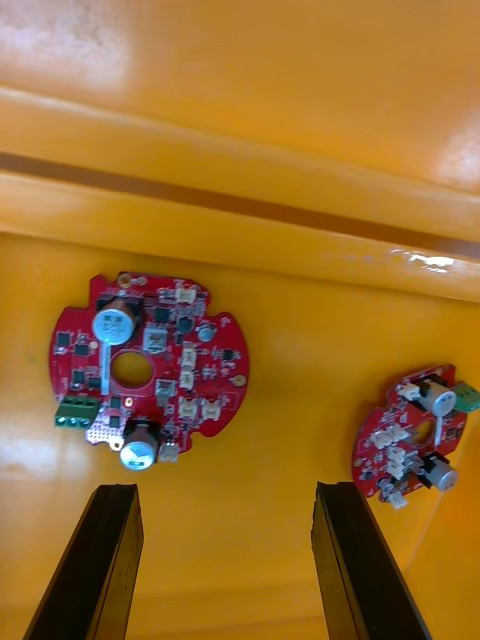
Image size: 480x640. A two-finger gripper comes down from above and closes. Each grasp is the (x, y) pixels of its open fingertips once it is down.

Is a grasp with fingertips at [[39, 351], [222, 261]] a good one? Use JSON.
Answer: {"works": true}

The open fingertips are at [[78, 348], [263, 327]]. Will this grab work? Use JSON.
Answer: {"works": true}

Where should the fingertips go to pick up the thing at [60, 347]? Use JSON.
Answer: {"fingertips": [[59, 433], [241, 419]]}

